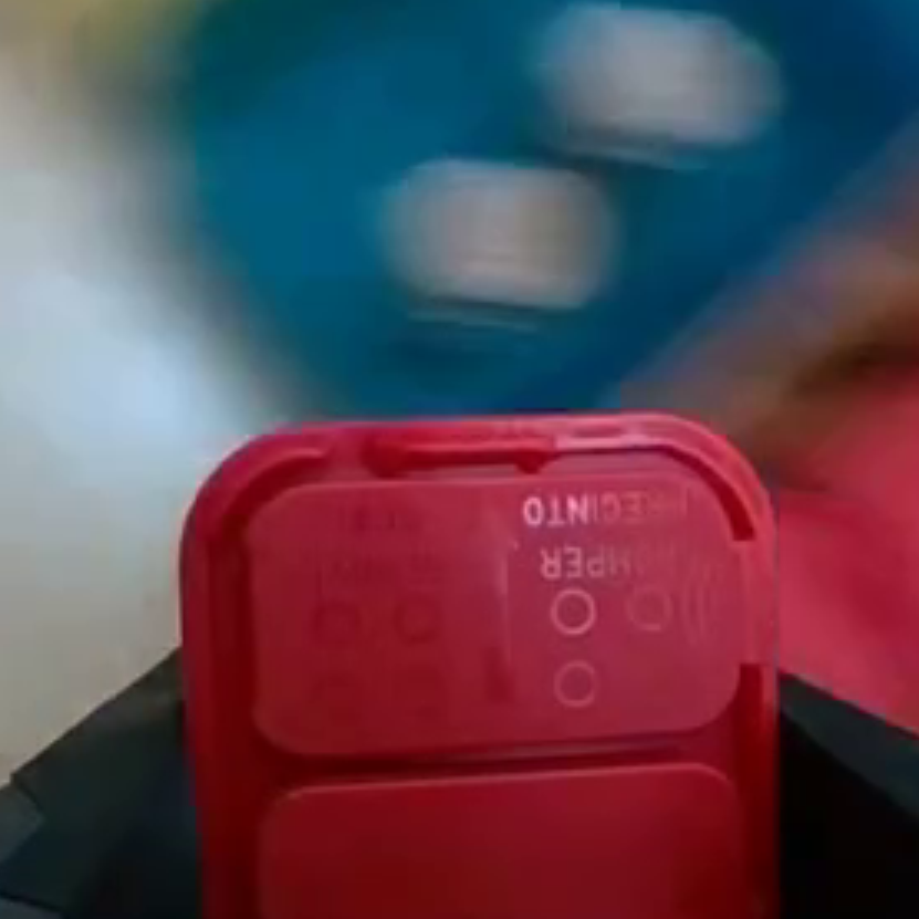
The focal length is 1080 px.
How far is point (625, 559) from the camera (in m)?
0.081
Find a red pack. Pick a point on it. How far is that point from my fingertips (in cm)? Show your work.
Where the fingertips would meet: at (473, 697), depth ≈ 10.9 cm
Red pack: at (482, 585), depth ≈ 8.0 cm
Forward = object depth - fingertip depth = 8.0 - 10.9 = -2.9 cm
Right of the fingertips ≈ -0.2 cm
Down from the fingertips ≈ -1.3 cm
Straight-line distance = √(forward² + right² + down²) = √((-2.9)² + (-0.2)² + (-1.3)²) = 3.2 cm
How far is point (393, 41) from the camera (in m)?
0.293
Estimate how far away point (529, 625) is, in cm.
8.0
